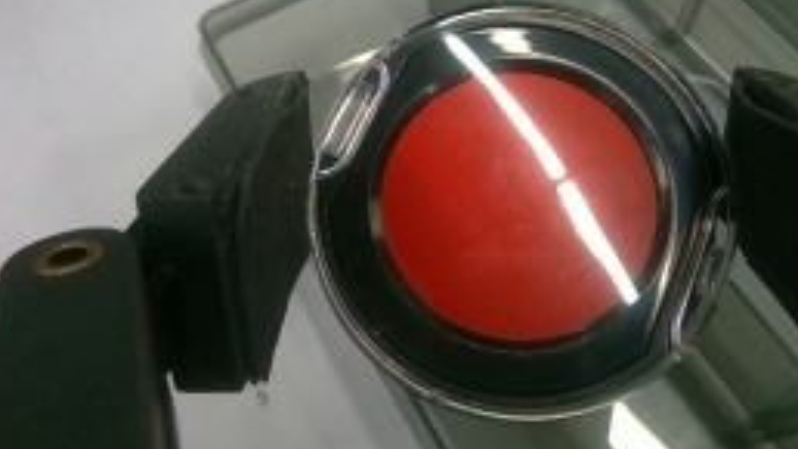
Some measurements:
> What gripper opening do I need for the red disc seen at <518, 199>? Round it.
My estimate is 4 cm.
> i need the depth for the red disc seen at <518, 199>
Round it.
Around 9 cm.
